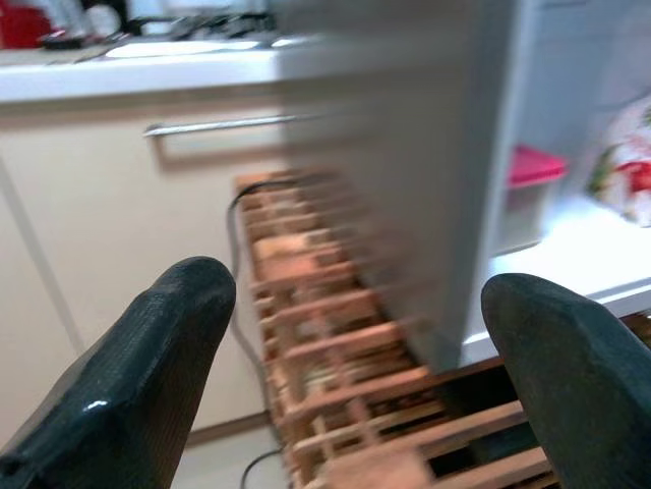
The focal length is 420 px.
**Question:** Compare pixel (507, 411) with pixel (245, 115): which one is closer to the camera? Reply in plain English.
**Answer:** Pixel (507, 411) is closest.

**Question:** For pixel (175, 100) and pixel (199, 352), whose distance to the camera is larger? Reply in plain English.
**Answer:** pixel (175, 100)

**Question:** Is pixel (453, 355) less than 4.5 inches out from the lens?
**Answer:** No

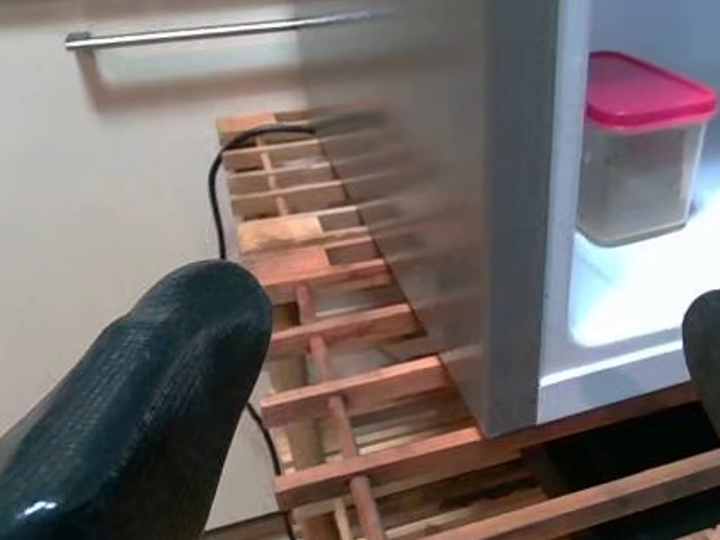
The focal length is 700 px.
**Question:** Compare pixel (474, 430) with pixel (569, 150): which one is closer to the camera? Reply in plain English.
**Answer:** Pixel (569, 150) is closest.

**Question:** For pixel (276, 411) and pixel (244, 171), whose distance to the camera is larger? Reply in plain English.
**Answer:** pixel (244, 171)

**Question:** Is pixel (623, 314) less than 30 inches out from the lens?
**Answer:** Yes

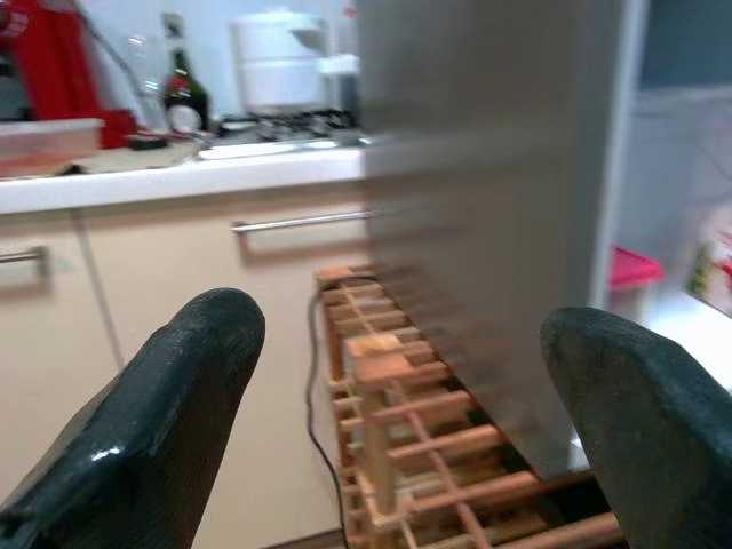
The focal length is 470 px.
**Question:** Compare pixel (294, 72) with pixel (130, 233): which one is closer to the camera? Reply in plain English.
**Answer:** Pixel (130, 233) is closest.

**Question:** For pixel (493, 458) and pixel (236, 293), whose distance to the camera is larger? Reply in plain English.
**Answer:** pixel (493, 458)

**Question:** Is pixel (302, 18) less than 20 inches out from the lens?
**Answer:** No

